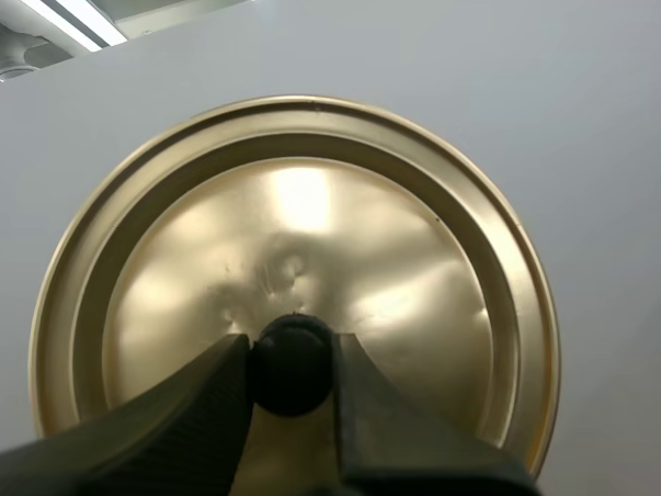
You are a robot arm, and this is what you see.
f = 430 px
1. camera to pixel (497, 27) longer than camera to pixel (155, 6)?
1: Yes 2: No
2
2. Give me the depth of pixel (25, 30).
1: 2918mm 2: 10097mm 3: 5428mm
1
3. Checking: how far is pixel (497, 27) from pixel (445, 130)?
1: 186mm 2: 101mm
2
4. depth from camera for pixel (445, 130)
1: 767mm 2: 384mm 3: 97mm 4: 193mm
2
